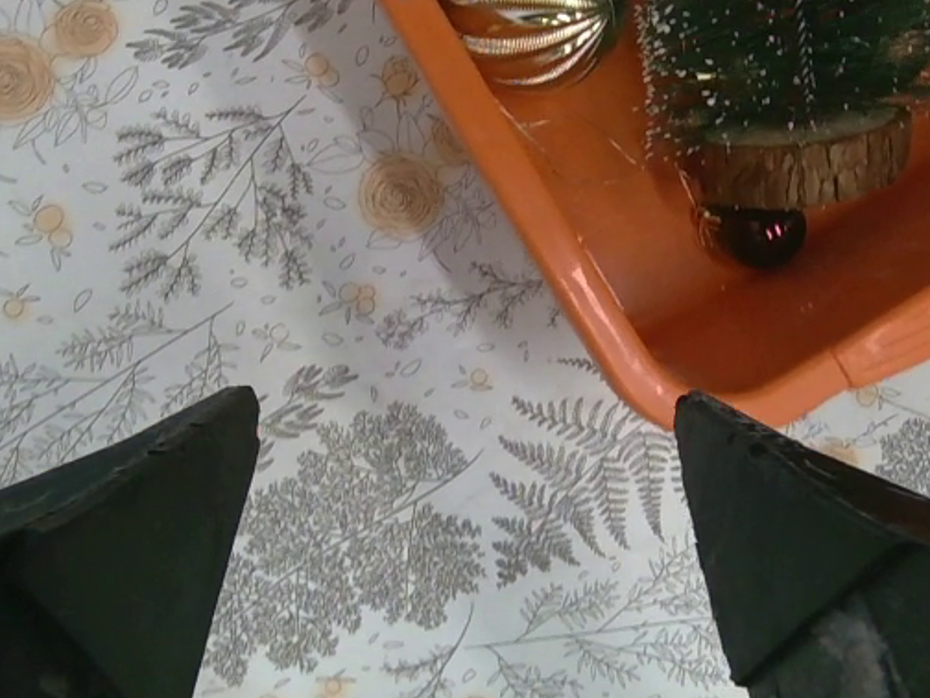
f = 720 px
If the right half of the photo were blacked out, could you still see the dark red ball? -> no
Sweeping your eyes across from the right edge, would the dark red ball be seen before or after the midpoint? -> before
